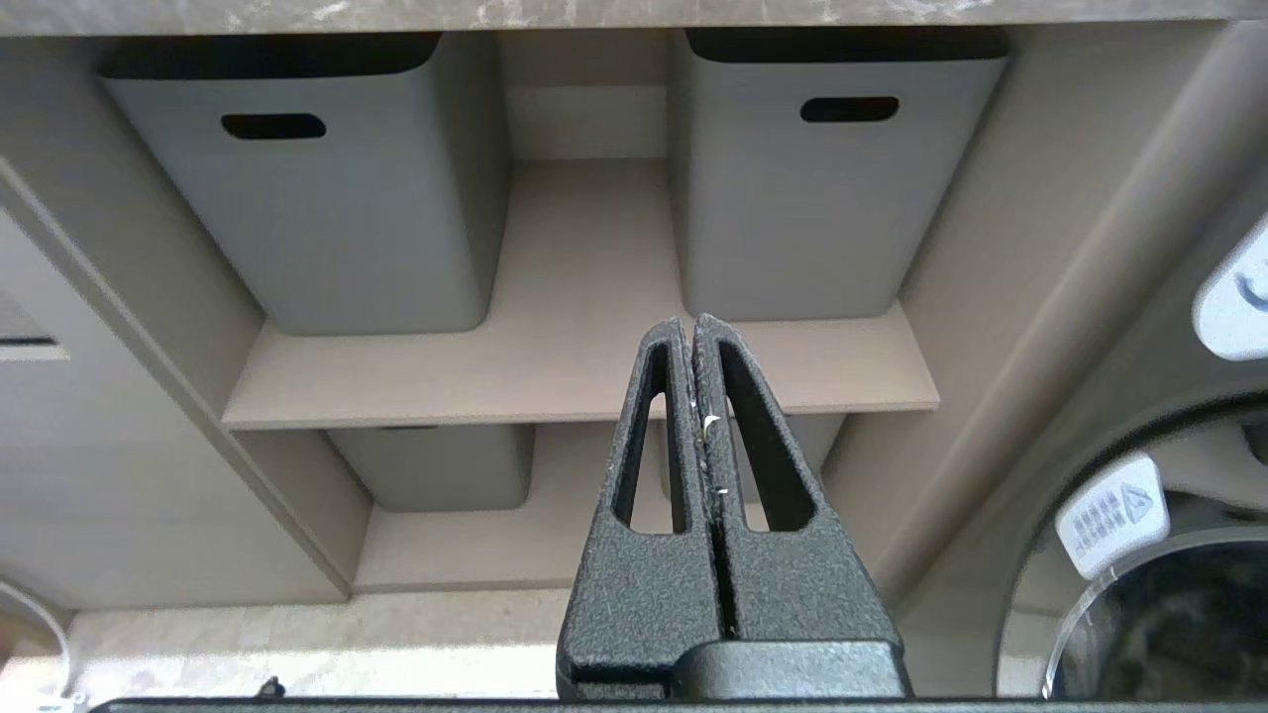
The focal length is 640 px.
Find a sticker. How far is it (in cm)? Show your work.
Position in the image: (1111, 521)
Opposite edges: (1094, 478), (1135, 550)
Size in pixels = sqrt((1135 - 1094)^2 + (550 - 478)^2) = 83 px
Physical size: about 5.0 cm
Depth = focal length * physical size / size in pixels = 640 * 5.0 / 83 = 38.6 cm
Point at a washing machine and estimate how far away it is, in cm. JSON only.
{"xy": [1090, 597], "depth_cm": 41.6}
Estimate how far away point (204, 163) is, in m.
0.510
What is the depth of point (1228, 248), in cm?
32.5
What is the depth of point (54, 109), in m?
0.448
